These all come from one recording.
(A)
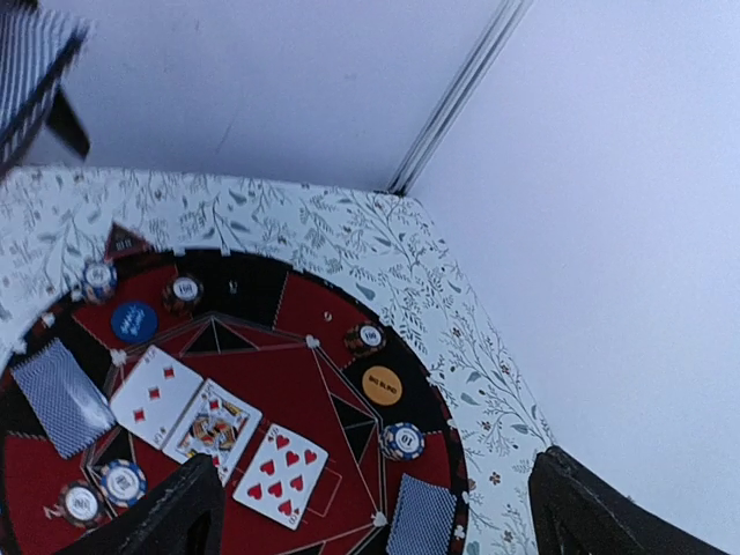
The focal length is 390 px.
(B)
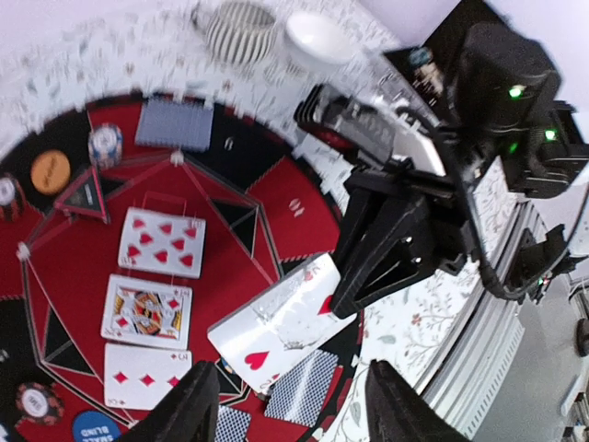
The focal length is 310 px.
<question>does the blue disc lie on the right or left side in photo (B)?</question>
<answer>Left.</answer>
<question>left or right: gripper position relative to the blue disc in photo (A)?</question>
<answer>Right.</answer>
